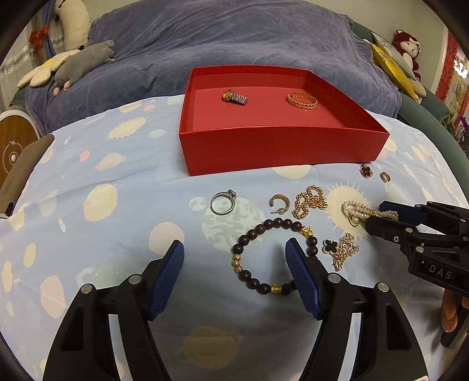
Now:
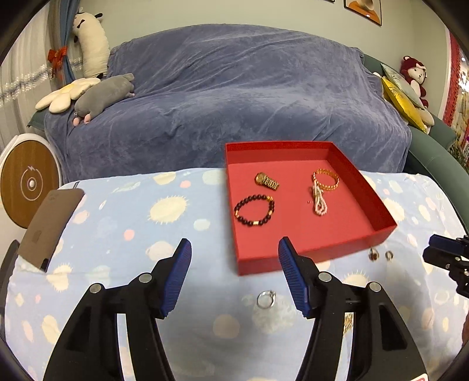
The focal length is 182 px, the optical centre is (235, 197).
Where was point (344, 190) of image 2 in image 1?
[323, 111]
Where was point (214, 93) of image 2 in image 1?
[193, 49]
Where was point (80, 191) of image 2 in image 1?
[51, 136]
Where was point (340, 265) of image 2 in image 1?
[325, 172]
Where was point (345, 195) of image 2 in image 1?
[325, 115]
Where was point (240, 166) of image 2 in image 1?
[207, 90]
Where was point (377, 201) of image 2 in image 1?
[360, 114]
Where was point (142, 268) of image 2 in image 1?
[88, 182]
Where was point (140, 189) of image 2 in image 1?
[105, 119]
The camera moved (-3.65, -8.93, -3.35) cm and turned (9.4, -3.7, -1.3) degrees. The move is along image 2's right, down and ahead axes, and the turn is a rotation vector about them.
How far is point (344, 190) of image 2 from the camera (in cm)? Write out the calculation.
Same point in image 1: (323, 111)
Lens distortion: too large to triangulate
Estimated depth ≈ 31.1 cm
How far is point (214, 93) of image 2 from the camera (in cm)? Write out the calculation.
Same point in image 1: (193, 49)
Lens distortion: too large to triangulate
Estimated depth ≈ 78.6 cm
